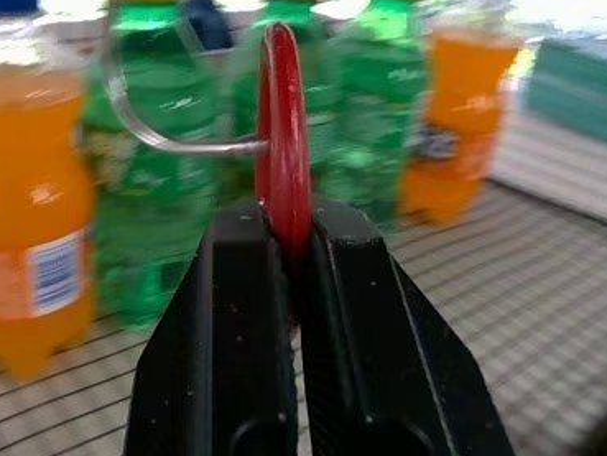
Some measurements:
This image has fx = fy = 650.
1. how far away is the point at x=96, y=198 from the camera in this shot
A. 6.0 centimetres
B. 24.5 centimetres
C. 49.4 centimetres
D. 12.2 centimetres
B. 24.5 centimetres
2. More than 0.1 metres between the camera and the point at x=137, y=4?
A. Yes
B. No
A. Yes
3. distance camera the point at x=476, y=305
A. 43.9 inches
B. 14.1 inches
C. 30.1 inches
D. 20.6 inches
B. 14.1 inches
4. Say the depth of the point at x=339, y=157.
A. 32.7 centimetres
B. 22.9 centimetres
A. 32.7 centimetres
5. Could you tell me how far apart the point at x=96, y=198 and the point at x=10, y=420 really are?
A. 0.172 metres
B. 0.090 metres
B. 0.090 metres
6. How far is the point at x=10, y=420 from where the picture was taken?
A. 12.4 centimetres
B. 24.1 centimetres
B. 24.1 centimetres
